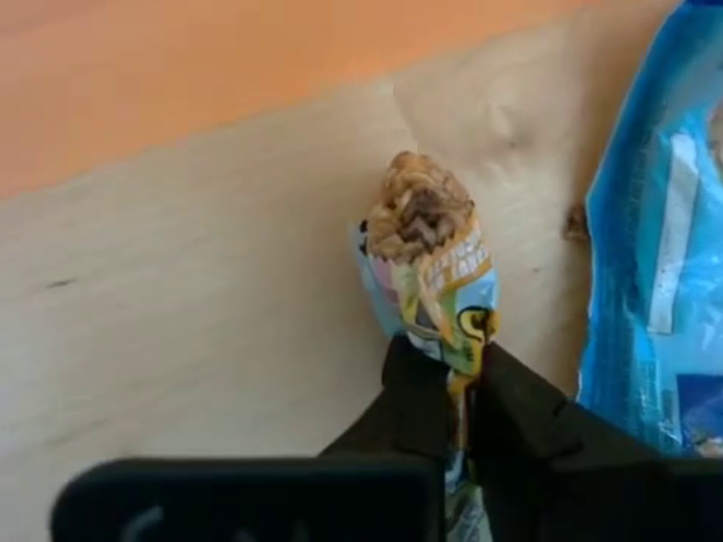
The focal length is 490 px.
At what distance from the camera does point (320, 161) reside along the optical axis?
0.09 metres

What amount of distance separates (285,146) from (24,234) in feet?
0.15

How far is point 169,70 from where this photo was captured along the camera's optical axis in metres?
0.09

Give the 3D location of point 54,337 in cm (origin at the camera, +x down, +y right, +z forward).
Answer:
(1.2, -5.5, 9.3)

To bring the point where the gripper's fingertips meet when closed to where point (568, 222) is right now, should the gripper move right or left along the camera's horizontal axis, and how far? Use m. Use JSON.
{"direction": "right", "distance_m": 0.022}

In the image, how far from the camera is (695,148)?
92mm

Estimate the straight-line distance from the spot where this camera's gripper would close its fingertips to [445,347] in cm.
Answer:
2.5

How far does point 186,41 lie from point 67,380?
6.4cm

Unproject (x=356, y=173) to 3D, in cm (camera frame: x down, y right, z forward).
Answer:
(-1.8, -0.1, 9.2)

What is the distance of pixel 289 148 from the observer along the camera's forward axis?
0.09m

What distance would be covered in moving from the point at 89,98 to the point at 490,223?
0.244 ft

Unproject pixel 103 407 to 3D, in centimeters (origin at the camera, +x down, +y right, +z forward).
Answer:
(2.6, -4.8, 9.6)

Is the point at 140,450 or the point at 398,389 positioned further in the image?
the point at 140,450

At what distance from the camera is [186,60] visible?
3.38 inches

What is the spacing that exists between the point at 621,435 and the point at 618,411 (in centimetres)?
4.5

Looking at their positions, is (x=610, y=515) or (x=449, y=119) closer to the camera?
(x=610, y=515)

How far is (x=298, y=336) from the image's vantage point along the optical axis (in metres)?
0.10

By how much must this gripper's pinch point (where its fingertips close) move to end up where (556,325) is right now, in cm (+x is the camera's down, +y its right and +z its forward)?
(-0.8, 2.0, -0.8)

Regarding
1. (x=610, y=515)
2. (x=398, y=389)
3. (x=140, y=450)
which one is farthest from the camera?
(x=140, y=450)

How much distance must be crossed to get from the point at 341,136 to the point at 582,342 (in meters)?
0.07

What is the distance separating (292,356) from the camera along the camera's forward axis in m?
0.10

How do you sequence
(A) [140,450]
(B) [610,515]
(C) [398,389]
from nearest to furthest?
(B) [610,515]
(C) [398,389]
(A) [140,450]

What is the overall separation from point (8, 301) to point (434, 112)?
8.4 centimetres

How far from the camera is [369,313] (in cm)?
9.5

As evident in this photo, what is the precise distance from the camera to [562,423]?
0.06m
